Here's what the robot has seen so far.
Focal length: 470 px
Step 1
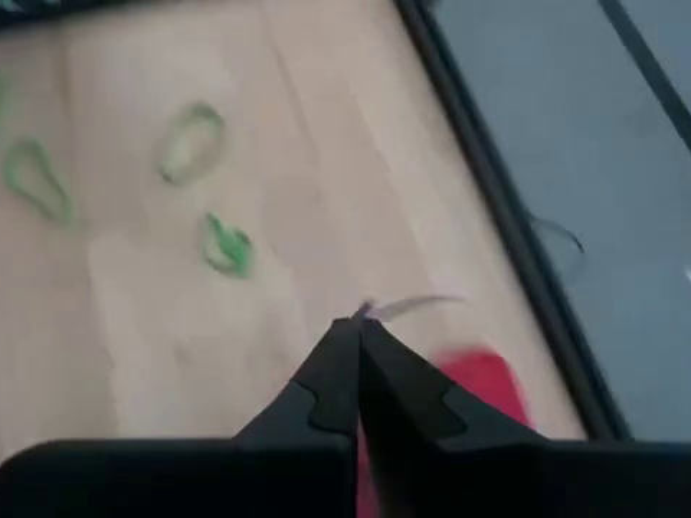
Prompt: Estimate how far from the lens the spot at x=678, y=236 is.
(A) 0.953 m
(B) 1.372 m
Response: B

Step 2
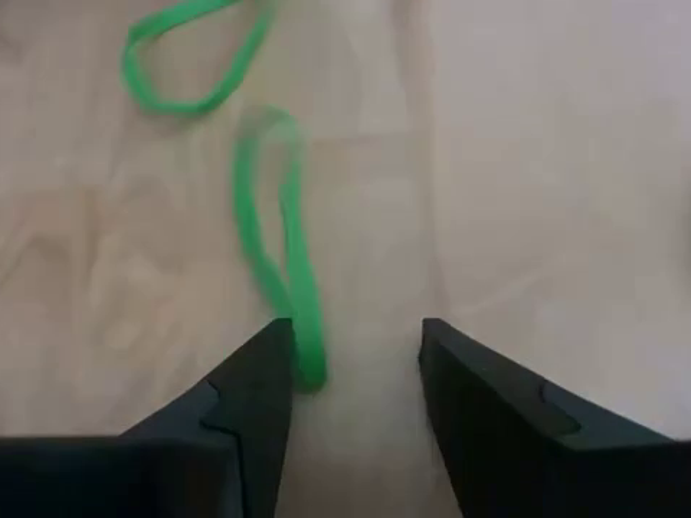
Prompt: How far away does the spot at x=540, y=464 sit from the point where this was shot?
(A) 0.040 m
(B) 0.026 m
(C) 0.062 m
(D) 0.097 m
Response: C

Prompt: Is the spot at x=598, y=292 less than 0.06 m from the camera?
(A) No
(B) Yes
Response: A

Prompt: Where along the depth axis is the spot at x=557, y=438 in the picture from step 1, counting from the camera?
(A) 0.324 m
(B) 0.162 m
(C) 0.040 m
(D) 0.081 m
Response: A

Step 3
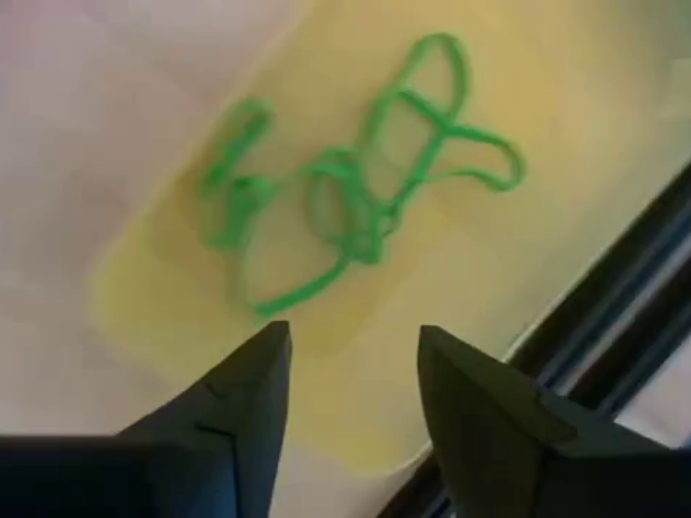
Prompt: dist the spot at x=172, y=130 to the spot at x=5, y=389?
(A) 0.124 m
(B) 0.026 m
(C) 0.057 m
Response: A

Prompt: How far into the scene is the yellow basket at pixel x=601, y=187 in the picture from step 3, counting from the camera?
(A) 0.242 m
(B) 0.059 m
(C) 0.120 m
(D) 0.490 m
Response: A

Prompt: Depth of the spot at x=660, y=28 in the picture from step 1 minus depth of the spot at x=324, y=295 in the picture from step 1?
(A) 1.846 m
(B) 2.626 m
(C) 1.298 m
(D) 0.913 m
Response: C

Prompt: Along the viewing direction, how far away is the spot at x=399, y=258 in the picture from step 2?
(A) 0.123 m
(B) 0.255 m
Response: A

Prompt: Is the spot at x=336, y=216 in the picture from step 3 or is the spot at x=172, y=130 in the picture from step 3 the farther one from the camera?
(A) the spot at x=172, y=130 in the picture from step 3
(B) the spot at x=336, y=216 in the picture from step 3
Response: B

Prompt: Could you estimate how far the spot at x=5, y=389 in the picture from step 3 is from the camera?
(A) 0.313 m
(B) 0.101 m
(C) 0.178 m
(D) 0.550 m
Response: C

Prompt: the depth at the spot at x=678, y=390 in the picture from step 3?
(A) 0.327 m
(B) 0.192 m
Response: A

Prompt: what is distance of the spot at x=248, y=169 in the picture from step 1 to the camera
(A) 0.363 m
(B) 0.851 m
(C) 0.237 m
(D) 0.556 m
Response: A

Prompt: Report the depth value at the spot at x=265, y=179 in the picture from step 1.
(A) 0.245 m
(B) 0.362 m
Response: B

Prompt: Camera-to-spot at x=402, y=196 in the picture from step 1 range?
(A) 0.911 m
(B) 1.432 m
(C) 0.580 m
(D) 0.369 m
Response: D

